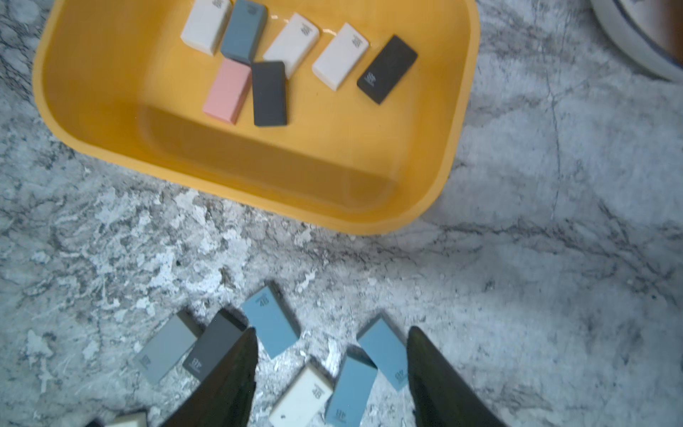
Operator: Hit the pink eraser at (228,91) sideways toward the farthest side edge of the frame. Which way is that, right or left?
[A] left
[B] right
Robot: [B] right
Operator: To keep a tool well away from the white eraser at (333,66), on which side of the pink eraser at (228,91) should it wait, left or right in the image?
[A] left
[B] right
Robot: [A] left
